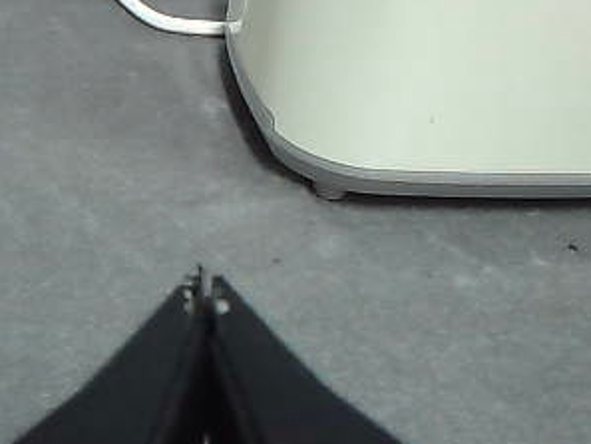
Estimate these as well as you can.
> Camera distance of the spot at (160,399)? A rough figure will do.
0.09 meters.
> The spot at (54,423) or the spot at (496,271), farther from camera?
The spot at (496,271).
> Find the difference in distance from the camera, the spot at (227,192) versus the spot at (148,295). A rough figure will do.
0.05 meters.
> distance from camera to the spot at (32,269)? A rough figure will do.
0.31 meters.
